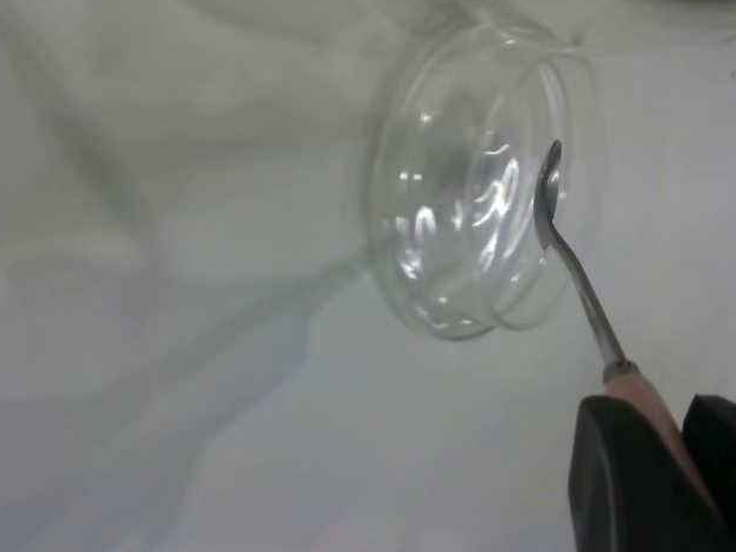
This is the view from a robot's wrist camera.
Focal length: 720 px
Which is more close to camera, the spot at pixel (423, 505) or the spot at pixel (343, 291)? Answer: the spot at pixel (343, 291)
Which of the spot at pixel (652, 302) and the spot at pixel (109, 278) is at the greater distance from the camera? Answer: the spot at pixel (652, 302)
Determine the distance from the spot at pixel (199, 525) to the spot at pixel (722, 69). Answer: 0.324m
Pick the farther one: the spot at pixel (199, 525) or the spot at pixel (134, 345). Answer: the spot at pixel (199, 525)
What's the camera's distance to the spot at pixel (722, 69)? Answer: 0.354m
